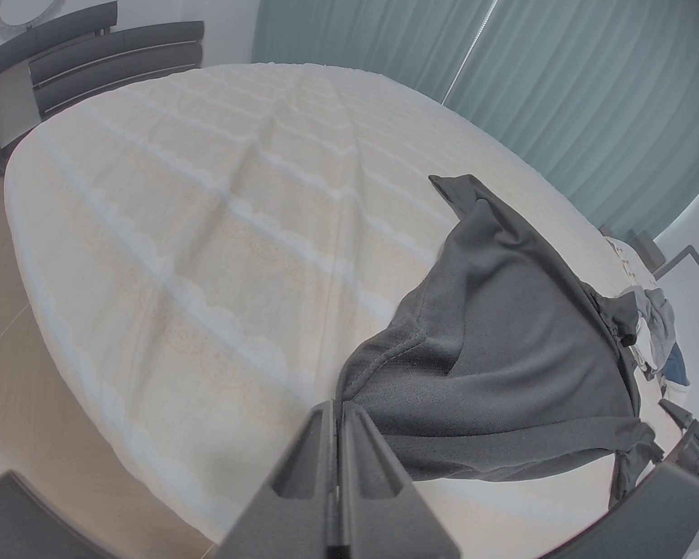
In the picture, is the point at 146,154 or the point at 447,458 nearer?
the point at 447,458

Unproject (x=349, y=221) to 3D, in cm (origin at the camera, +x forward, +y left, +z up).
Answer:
(18.6, 0.0, 4.7)

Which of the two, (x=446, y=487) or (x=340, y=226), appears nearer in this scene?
(x=446, y=487)

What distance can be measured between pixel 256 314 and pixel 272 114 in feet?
0.941

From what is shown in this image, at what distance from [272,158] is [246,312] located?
165 mm

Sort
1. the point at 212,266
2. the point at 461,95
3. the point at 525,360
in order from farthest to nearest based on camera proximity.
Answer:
the point at 461,95, the point at 525,360, the point at 212,266

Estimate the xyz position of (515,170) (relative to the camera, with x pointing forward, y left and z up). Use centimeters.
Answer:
(62.9, -53.9, 35.1)

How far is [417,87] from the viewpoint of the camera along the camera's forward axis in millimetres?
1200

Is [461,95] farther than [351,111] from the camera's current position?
Yes

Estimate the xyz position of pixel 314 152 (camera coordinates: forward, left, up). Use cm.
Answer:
(23.9, 3.7, 14.0)

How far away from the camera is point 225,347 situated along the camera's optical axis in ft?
0.353

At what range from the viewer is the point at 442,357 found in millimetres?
128

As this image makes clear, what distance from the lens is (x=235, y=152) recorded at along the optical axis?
0.642ft

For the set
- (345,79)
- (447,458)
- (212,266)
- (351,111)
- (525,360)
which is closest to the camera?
(447,458)

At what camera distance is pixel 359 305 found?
0.149 metres

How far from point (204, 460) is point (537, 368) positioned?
22.8 cm

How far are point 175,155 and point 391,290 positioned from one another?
0.231 metres

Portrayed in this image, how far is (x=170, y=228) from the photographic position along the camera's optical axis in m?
0.131

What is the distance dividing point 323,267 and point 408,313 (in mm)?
63

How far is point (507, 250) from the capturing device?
0.247 meters

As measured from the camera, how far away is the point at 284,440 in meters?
0.094

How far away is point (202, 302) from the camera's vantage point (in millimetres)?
116

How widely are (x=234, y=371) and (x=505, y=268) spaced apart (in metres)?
0.259
